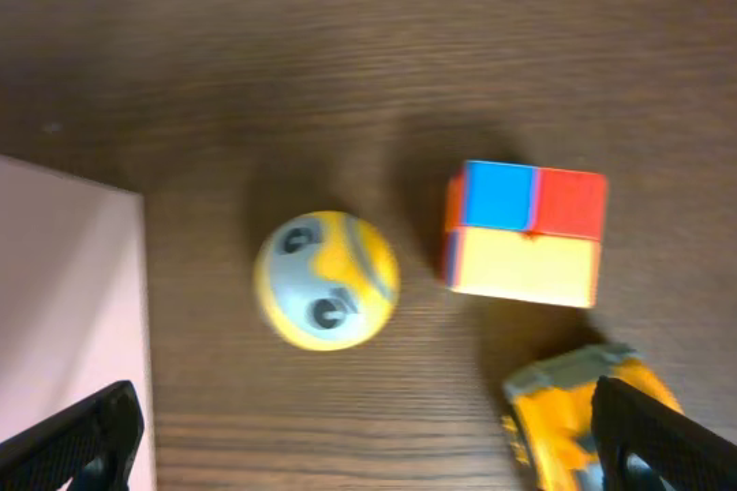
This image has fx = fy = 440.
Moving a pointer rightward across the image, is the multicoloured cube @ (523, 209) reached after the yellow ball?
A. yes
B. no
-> A
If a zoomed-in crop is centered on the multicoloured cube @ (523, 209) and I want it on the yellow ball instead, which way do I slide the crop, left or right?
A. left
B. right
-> A
